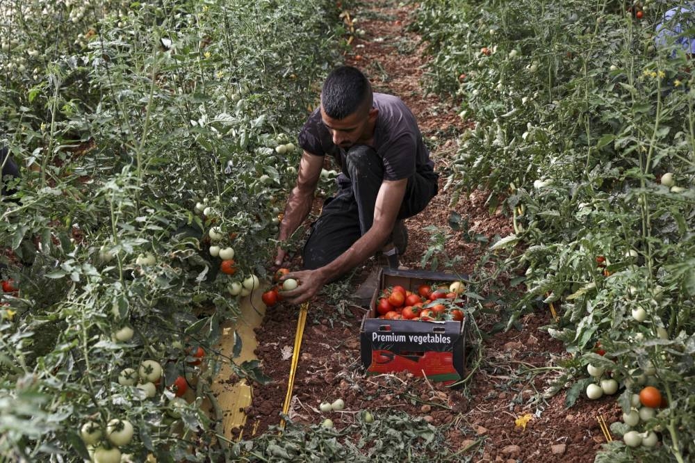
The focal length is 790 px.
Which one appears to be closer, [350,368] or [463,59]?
[350,368]

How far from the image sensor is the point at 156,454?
2.08m

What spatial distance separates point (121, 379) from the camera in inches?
87.0

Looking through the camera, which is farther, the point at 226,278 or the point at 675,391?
the point at 226,278

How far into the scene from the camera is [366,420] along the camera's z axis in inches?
109

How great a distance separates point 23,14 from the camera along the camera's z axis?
4738 millimetres

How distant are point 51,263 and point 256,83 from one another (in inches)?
73.4

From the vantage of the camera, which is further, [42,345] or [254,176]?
[254,176]

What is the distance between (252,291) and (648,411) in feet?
5.33

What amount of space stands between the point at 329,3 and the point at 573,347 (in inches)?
199

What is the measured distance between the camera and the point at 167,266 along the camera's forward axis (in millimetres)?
2379

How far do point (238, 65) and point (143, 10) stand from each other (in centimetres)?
111

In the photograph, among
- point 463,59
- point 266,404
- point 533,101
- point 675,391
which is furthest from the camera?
point 463,59

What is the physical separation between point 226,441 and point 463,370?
0.91m

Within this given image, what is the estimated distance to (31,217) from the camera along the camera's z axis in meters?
2.54

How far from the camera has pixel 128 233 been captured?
232cm

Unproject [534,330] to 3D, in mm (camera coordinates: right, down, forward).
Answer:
(766, 407, 3234)

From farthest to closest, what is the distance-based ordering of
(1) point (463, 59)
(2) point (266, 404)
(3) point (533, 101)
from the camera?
(1) point (463, 59)
(3) point (533, 101)
(2) point (266, 404)

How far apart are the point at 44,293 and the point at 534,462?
1.73 metres

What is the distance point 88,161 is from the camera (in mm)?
3234

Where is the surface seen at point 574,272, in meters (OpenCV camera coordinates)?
(0.83, 0.15, 2.89)

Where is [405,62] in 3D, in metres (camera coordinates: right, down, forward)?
(0.49, -1.43, 6.67)

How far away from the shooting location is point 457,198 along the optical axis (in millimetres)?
3906
